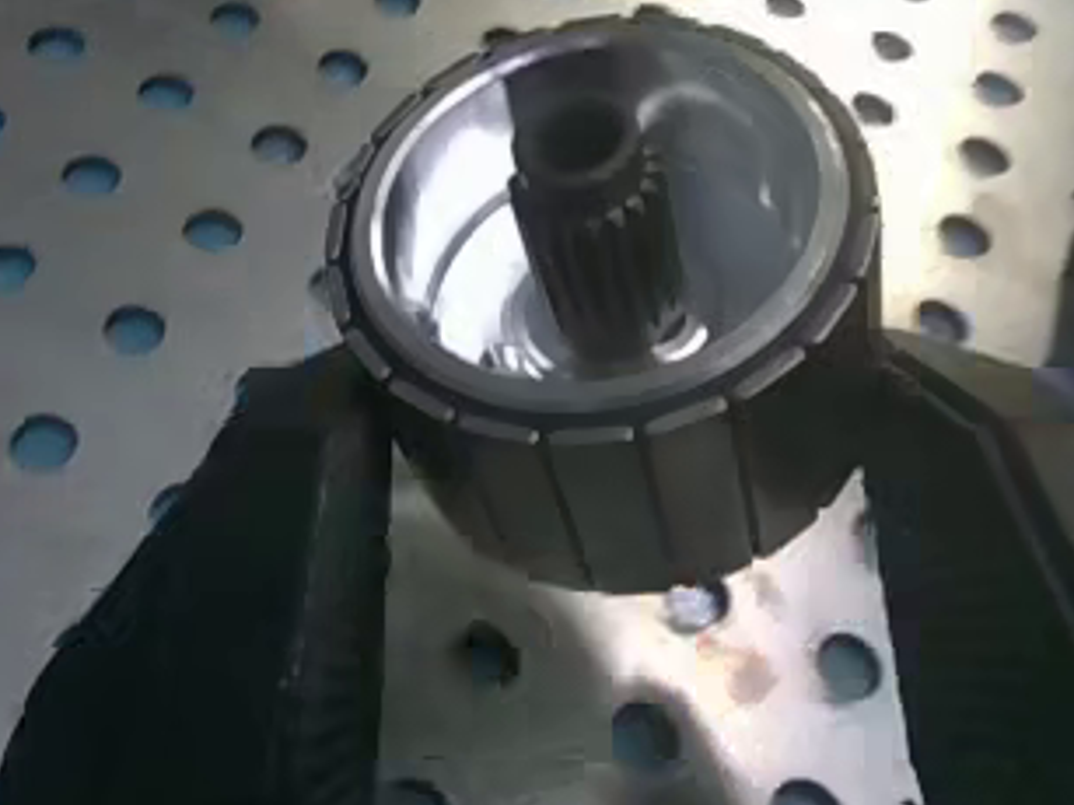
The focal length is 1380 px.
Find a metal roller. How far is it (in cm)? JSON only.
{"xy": [599, 253], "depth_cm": 9.2}
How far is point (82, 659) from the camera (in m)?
0.075
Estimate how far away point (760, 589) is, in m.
0.130
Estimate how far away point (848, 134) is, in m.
0.096
